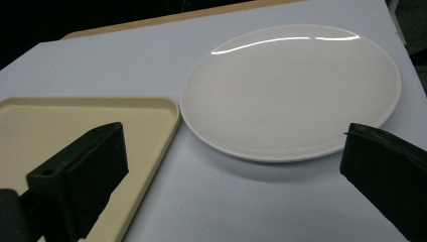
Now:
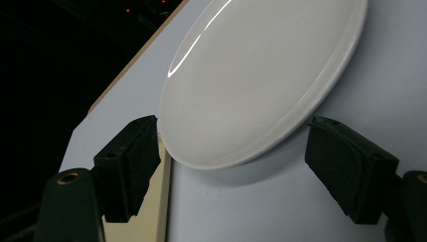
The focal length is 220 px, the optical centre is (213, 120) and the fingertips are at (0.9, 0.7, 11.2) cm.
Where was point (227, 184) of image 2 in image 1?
[231, 170]
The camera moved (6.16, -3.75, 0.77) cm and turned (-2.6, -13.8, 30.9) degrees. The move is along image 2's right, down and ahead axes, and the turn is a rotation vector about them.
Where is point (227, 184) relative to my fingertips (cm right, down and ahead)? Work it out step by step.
Same point in image 1: (231, 170)
Lens distortion: small
Corrected for the turn = (231, 170) rotated by (2.6, 13.8, -30.9) degrees = (306, 131)
Disparity in x = 306 - 227 = 79 px
Pixels from centre = 306 - 213 = 93 px
Depth = (focal length * move right - pixels from centre * move ahead) / disparity = (220 * 6.16 - 93 * 0.77) / 79 = (1355.2 - 71.61) / 79 = 1283.59 / 79 = 16.2 cm
Right of the camera = (x - centre x) * depth / focal length = (227 - 213) * 16.2 / 220 = 1.0 cm
Down from the camera = (y - centre y) * depth / focal length = (184 - 120) * 16.2 / 220 = 4.7 cm
From the fingertips = (right, down, depth) - fingertips = (1.0, 4.7, 16.2) - (0.9, 0.7, 11.2) = (0.1, 4.0, 5.0) cm
Would closing now pinch that exact spot? no
